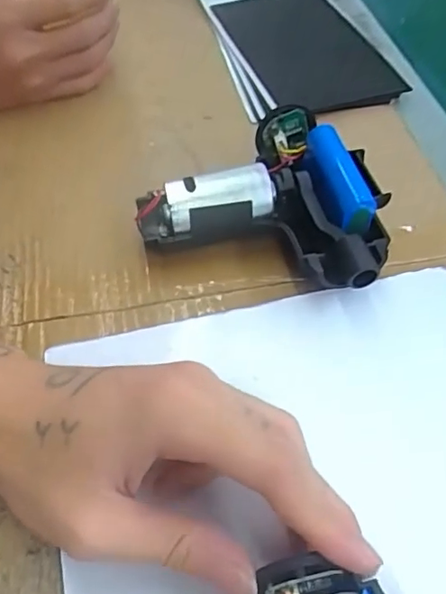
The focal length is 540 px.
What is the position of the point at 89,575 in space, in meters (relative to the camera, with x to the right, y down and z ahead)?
(-0.055, 0.115, 0.215)

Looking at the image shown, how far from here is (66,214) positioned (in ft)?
1.131

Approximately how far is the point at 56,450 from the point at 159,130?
0.909ft

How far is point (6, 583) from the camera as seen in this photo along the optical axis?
213 millimetres

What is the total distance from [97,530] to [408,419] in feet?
0.606

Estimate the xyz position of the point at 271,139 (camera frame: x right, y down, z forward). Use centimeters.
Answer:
(2.9, -9.5, 33.6)

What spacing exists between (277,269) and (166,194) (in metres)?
0.076

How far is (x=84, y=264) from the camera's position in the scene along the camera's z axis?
1.030ft

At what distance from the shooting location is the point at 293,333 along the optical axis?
29.9 cm

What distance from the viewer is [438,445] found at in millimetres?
292

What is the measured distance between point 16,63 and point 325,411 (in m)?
0.305

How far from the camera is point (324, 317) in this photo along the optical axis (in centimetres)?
29.7

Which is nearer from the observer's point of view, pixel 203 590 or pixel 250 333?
pixel 203 590

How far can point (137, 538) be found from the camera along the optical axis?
0.184 metres

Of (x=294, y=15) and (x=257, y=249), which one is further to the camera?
(x=294, y=15)

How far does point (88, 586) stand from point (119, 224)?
0.205 meters

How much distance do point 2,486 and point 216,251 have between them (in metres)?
0.175

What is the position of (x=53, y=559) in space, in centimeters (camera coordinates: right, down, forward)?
(-7.2, 11.1, 22.0)

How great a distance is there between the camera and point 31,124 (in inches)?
15.89

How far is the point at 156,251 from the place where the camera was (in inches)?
12.35

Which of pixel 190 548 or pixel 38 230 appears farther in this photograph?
pixel 38 230

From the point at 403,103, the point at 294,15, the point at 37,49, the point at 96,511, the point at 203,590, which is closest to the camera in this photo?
the point at 96,511

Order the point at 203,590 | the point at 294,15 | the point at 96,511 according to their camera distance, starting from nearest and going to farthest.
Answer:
1. the point at 96,511
2. the point at 203,590
3. the point at 294,15
